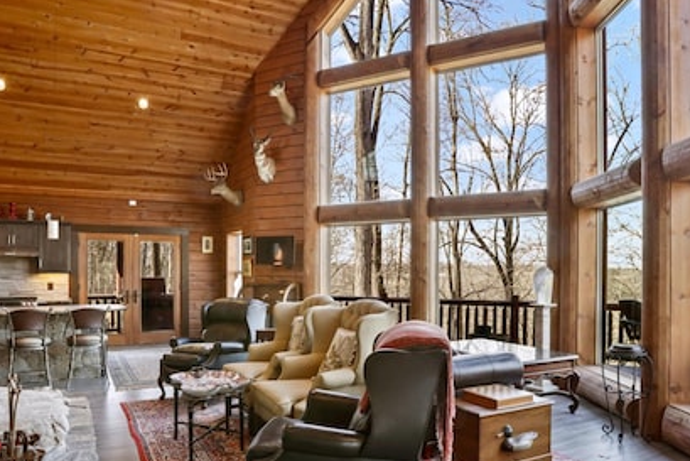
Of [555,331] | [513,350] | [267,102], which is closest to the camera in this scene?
[513,350]

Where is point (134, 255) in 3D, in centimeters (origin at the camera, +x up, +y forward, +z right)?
(-49, 943, -388)

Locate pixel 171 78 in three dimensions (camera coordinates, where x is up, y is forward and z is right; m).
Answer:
(2.33, 8.15, -2.70)

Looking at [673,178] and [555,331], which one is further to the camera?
[555,331]

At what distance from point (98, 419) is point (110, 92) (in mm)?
5249

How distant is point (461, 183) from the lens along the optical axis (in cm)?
731

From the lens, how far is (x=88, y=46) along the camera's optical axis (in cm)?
731

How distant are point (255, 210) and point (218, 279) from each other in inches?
81.6

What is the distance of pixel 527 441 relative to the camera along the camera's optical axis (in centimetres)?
329

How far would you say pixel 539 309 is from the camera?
521cm

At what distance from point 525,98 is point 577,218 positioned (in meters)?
1.96

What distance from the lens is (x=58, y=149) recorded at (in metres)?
8.38

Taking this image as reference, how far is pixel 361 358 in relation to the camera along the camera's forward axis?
381cm

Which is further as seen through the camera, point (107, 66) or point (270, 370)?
point (107, 66)

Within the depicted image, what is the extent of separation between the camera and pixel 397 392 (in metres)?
2.30

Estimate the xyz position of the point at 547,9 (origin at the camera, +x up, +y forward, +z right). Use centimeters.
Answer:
(259, 628, 239)

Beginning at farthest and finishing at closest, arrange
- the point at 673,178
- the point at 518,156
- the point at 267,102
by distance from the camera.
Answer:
the point at 267,102 → the point at 518,156 → the point at 673,178

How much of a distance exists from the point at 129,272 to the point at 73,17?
14.1ft

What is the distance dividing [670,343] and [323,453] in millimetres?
3111

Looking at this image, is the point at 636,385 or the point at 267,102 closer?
the point at 636,385

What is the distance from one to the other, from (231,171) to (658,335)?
744 centimetres

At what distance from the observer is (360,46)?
829cm

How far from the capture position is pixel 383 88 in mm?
8037
